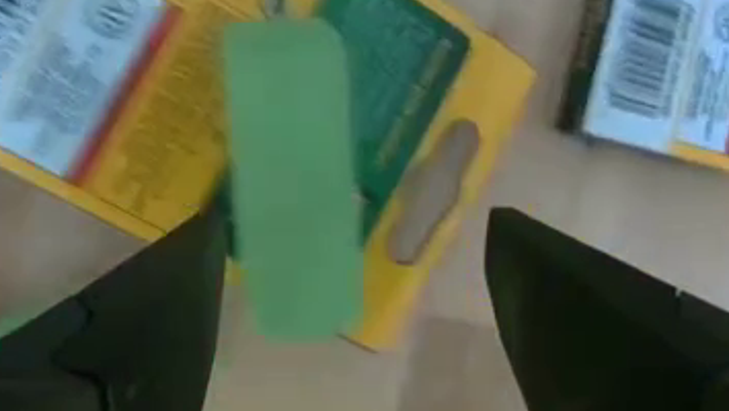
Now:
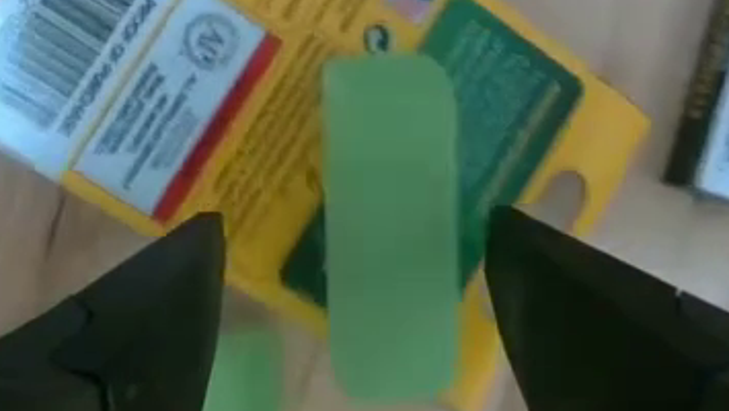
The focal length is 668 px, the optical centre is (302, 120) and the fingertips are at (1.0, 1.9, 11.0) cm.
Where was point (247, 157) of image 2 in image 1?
[153, 120]
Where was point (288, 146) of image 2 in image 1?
[193, 109]
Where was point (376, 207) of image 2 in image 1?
[278, 160]
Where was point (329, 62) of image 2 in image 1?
[228, 28]
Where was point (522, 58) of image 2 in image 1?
[413, 18]
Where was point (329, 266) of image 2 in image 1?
[240, 218]
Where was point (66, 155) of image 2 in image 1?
out of view
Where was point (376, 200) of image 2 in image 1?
[278, 154]
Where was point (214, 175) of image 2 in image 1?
[122, 138]
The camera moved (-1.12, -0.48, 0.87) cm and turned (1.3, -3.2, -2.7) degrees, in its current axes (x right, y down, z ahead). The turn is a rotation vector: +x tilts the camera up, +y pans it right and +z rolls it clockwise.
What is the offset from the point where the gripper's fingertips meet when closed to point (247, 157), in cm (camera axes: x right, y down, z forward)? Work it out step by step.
Match in image 1: (153, 120)
Lens distortion: small
With the camera's turn undone = (153, 120) rotated by (-1.3, 3.2, 2.7) degrees = (192, 129)
Parallax in x = 192 - 247 = -55 px
Pixels from centre = 192 - 302 = -110 px
Depth = (focal length × move right - pixels from centre × move ahead) / parallax = (668 × (-1.12) - (-110) × 0.87) / (-55) = (-748.16 - (-95.7)) / (-55) = -652.46 / (-55) = 11.9 cm
Right of the camera = (x - centre x) × depth / focal length = (247 - 302) × 11.9 / 668 = -1.0 cm
Down from the camera = (y - centre y) × depth / focal length = (157 - 120) × 11.9 / 668 = 0.7 cm
From the fingertips = (right, down, depth) - fingertips = (-1.0, 0.7, 11.9) - (1.0, 1.9, 11.0) = (-2.0, -1.2, 0.9) cm
Between the fingers? maybe
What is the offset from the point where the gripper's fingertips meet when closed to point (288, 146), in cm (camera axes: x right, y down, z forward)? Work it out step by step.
Match in image 1: (193, 109)
Lens distortion: small
With the camera's turn undone = (193, 109) rotated by (-1.3, 3.2, 2.7) degrees = (231, 120)
Parallax in x = 231 - 288 = -57 px
Pixels from centre = 231 - 302 = -71 px
Depth = (focal length × move right - pixels from centre × move ahead) / parallax = (668 × (-1.12) - (-71) × 0.87) / (-57) = (-748.16 - (-61.77)) / (-57) = -686.39 / (-57) = 12.0 cm
Right of the camera = (x - centre x) × depth / focal length = (288 - 302) × 12.0 / 668 = -0.3 cm
Down from the camera = (y - centre y) × depth / focal length = (146 - 120) × 12.0 / 668 = 0.5 cm
From the fingertips = (right, down, depth) - fingertips = (-0.3, 0.5, 12.0) - (1.0, 1.9, 11.0) = (-1.3, -1.4, 1.0) cm
Between the fingers? maybe
